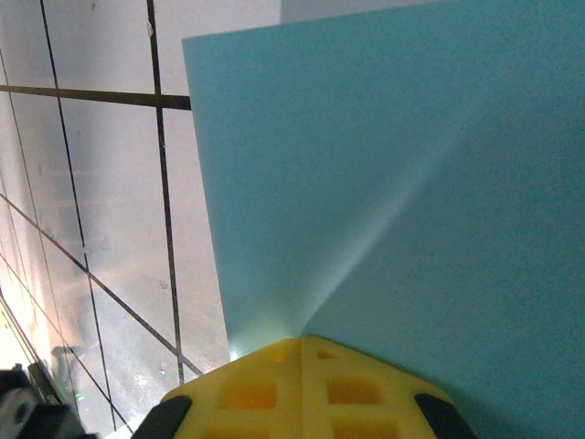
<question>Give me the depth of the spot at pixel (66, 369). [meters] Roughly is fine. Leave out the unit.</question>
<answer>0.33</answer>
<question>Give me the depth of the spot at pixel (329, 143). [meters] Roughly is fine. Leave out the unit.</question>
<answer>0.07</answer>
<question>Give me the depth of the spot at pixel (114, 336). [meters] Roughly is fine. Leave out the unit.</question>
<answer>0.20</answer>
